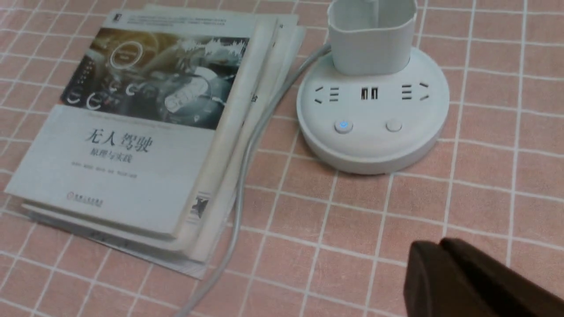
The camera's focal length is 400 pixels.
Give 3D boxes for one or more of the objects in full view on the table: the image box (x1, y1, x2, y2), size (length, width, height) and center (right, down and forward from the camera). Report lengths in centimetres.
1. white round power strip: [297, 48, 450, 175], [13.0, 11.5, 3.5], [8.2, -4.0, 36.7] cm

